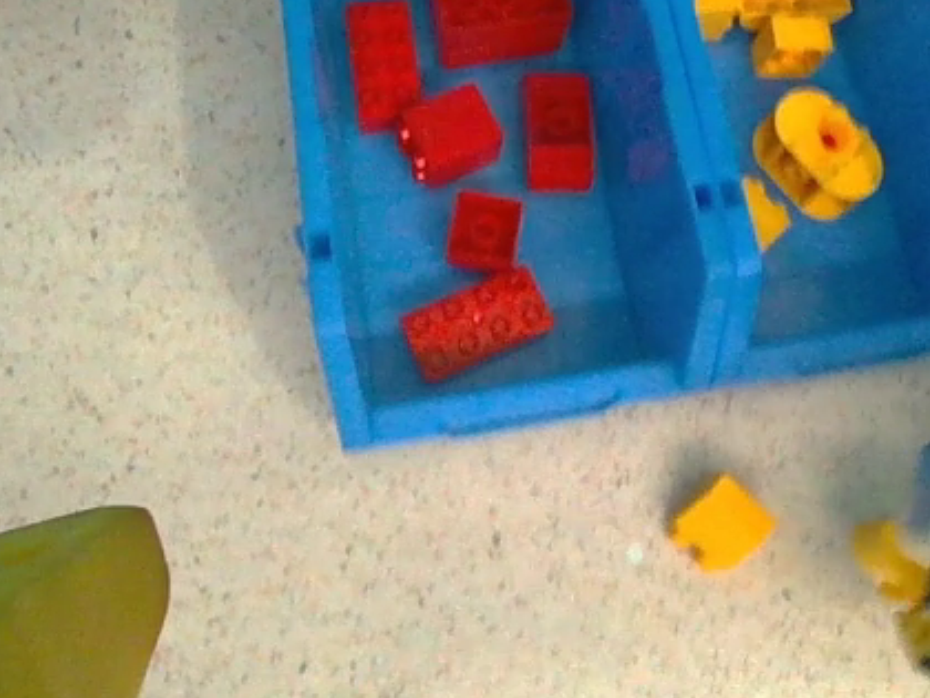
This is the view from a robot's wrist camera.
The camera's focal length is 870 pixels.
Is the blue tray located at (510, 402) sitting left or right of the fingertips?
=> left
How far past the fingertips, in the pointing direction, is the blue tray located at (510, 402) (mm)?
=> 213
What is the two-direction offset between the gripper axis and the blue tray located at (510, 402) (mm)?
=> 23 left and 144 down
